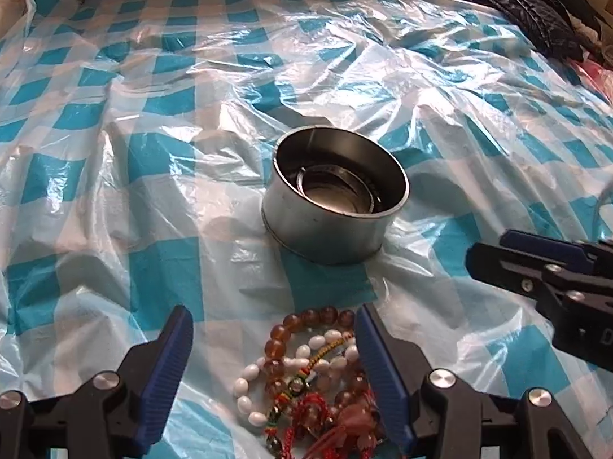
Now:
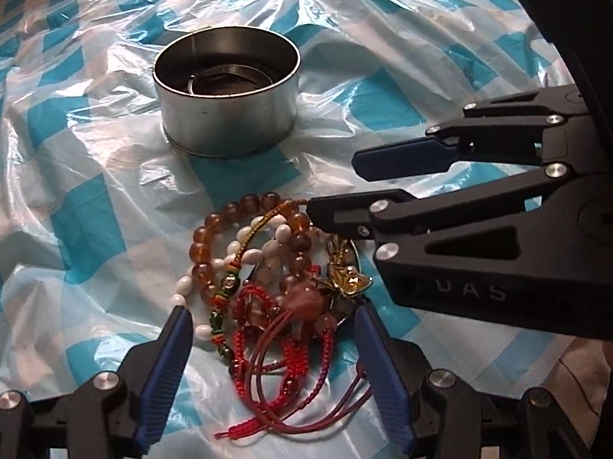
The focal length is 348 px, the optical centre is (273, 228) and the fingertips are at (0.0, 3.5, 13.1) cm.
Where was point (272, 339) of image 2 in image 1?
[322, 448]
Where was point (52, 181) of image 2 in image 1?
[141, 221]
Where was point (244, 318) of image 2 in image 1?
[299, 419]
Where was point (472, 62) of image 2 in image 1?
[547, 226]
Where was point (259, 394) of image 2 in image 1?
out of view
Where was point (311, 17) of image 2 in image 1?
[420, 141]
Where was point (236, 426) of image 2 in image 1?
out of view
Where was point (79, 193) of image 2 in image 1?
[170, 248]
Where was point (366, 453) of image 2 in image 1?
out of view
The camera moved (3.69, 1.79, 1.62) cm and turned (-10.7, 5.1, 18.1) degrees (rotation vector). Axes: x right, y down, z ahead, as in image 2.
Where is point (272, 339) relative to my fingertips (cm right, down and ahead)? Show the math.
In image 1: (322, 448)
Lens distortion: too large to triangulate
Depth by eye: about 14.1 cm
Right of the camera: about -0.1 cm
Down from the camera: about 4.7 cm
From the fingertips = (right, down, depth) - fingertips = (-0.1, 4.7, 14.1) - (0.0, 3.5, 13.1) = (-0.1, 1.2, 1.0) cm
Would closing now pinch that exact spot? maybe
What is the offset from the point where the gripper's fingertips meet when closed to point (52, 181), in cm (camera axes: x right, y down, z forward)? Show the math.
In image 1: (141, 221)
Lens distortion: too large to triangulate
Depth by eye: about 20.0 cm
Right of the camera: about -15.0 cm
Down from the camera: about -3.2 cm
From the fingertips = (right, down, depth) - fingertips = (-15.0, -3.2, 20.0) - (0.0, 3.5, 13.1) = (-15.0, -6.7, 6.9) cm
Would closing now pinch that exact spot? no
